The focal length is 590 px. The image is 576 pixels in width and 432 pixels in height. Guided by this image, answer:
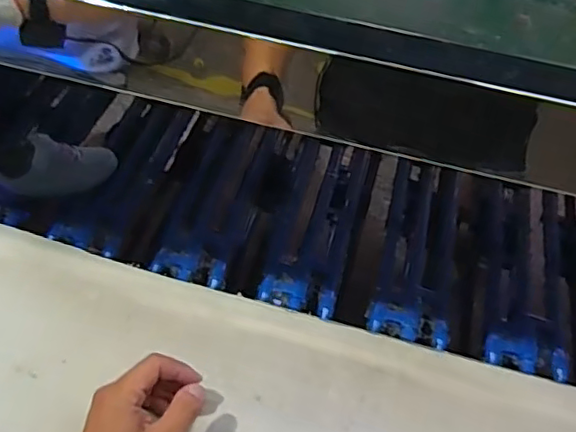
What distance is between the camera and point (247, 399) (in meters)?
0.58

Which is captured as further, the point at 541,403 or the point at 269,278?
the point at 269,278

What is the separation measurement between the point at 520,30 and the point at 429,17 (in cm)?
7.3

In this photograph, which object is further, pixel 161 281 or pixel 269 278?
pixel 269 278

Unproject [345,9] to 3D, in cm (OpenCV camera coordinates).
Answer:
(4.8, -17.2, 48.1)

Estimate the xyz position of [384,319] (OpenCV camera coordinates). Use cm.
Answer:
(11.6, 12.2, 71.6)

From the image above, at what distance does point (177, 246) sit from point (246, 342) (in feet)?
0.63

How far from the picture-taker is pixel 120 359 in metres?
0.59

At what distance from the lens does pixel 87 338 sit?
59.7 cm

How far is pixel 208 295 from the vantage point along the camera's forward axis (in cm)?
64.2

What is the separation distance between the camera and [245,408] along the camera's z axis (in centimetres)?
57.5

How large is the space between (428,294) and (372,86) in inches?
13.97

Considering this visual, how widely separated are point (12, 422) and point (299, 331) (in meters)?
0.28

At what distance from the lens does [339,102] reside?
0.93 m

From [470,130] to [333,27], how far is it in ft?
1.71

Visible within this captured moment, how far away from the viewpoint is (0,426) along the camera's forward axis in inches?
21.68

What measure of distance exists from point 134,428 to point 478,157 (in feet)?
2.10

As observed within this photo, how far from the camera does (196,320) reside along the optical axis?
0.62 meters

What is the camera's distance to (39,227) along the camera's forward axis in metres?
0.79

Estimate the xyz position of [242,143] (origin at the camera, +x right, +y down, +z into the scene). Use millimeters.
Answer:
(-68, -111, 880)
